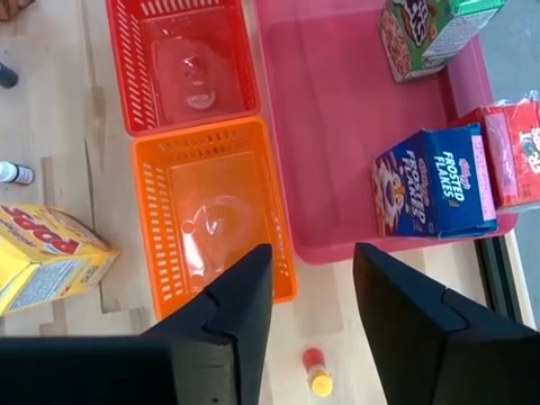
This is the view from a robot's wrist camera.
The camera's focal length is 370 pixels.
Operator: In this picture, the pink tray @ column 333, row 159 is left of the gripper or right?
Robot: right
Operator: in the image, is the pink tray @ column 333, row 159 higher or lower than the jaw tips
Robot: higher
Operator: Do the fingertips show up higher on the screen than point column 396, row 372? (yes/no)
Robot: yes
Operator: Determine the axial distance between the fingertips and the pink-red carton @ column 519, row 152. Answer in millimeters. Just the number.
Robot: 133
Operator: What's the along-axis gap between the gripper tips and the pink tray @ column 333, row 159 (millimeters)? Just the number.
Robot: 255
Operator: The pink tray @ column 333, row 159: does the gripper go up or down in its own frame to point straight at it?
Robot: down
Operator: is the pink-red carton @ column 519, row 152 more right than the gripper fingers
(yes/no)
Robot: yes
